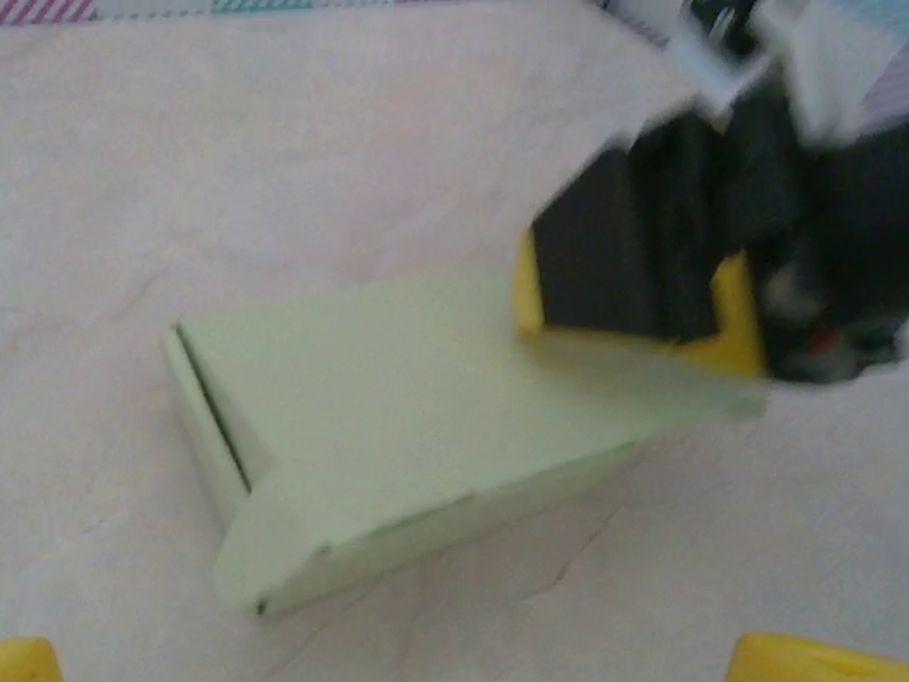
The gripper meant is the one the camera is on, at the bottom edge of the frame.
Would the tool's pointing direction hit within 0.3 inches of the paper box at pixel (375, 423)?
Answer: no
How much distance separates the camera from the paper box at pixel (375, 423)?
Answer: I'd estimate 8.0 inches.
